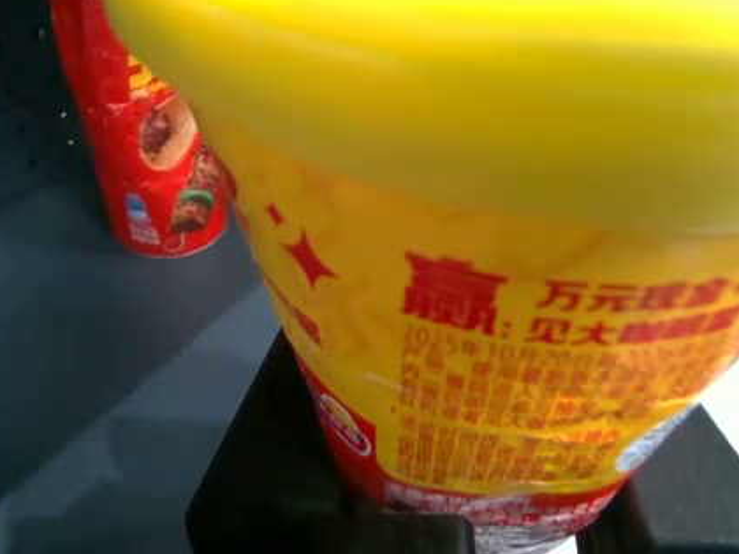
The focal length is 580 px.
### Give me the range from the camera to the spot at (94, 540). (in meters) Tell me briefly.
Approximately 0.236 m.

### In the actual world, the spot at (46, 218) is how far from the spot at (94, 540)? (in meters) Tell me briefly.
About 0.192 m apart.

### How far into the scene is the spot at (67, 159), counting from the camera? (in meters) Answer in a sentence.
I'd say 0.363 m.

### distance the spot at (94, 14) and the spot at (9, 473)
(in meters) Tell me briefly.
approx 0.189 m

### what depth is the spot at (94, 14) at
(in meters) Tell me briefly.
Estimated at 0.230 m.

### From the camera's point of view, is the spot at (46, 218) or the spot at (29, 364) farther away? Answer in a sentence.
I think the spot at (46, 218).

